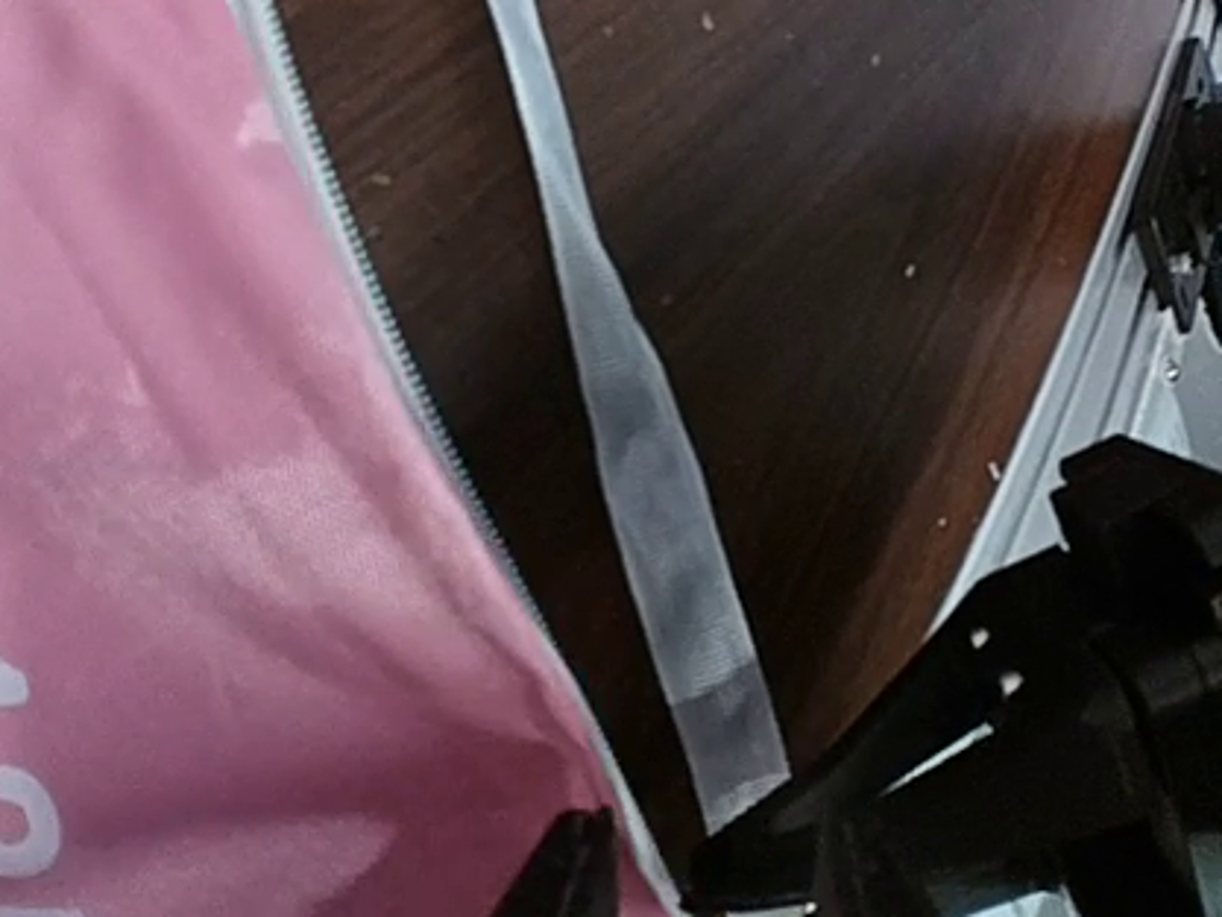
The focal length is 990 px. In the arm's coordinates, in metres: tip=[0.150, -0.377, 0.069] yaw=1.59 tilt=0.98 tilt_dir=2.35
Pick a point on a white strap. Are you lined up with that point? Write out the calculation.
White strap: at (678, 578)
Where the gripper would land if lowered straight down: (432, 757)
Gap right in the image ≈ 0.056 m
Gap up in the image ≈ 0.026 m
Image right, in the arm's axes = (cos(yaw), sin(yaw)) = (cos(1.59), sin(1.59)) = (-0.019, 1.000)
Image up, in the arm's axes = (-sin(yaw), cos(yaw)) = (-1.000, -0.019)
Move = gap right × image right + gap up × image up = 0.056 × (-0.019, 1.000) + 0.026 × (-1.000, -0.019) = (-0.027, 0.056) m
New position = tip + move = (0.150, -0.377) + (-0.027, 0.056) = (0.123, -0.321) m
Length of the move = √((-0.027)² + 0.056²) = 0.062 m
Lined up (within 0.02 m)? 0.062 ≥ 0.02, so no
